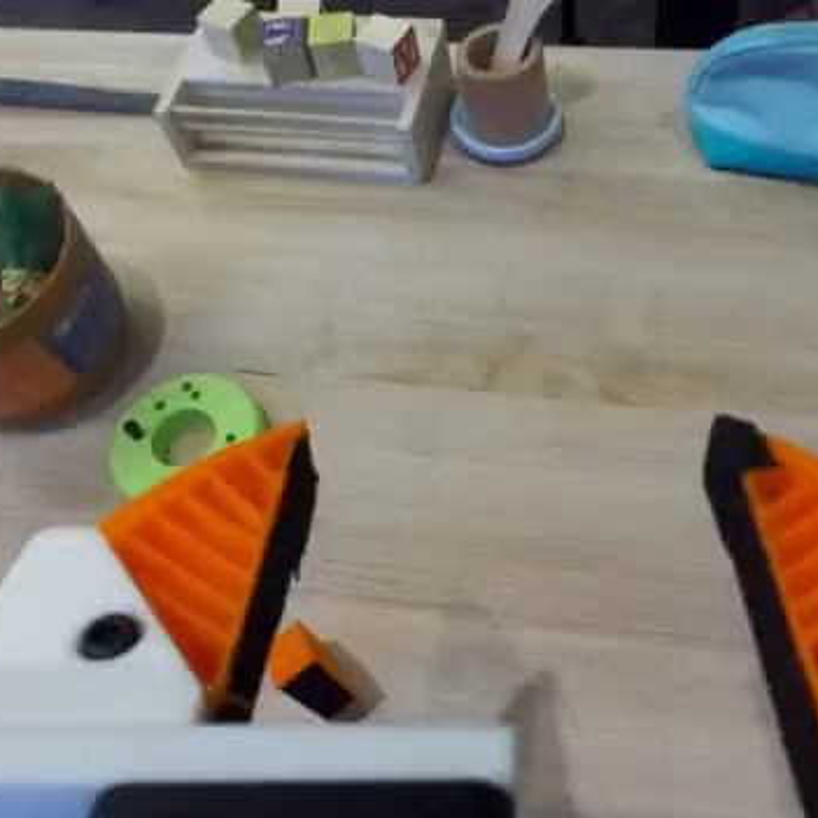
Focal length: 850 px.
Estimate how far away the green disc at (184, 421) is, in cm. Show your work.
Actual span: about 8.5 cm
Edge pixels: (109, 459), (244, 391)
Span in pixels = sqrt((244 - 109)^2 + (459 - 391)^2) = 151 px
Distance = focal length * actual span / span in pixels = 850 * 8.5 / 151 = 47.8 cm
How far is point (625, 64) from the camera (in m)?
0.65
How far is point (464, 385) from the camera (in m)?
0.52
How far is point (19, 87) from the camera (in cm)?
67.4
